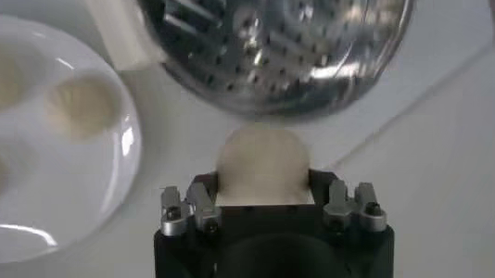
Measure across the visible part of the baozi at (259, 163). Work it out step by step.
True span ≈ 7.0 cm
Endpoints: (217, 163), (310, 163)
Span in the image = 310 − 217 = 93 px
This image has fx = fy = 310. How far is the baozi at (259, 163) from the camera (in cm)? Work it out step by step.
Depth = focal length × true span ÷ span in the image = 310 × 7.0 ÷ 93 = 23.3 cm
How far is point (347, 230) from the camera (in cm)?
14.5
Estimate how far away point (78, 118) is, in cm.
43.2
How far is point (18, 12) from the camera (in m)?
0.392
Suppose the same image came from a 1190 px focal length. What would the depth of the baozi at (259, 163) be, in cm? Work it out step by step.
Depth = focal length × true span ÷ span in the image = 1190 × 7.0 ÷ 93 = 89.6 cm
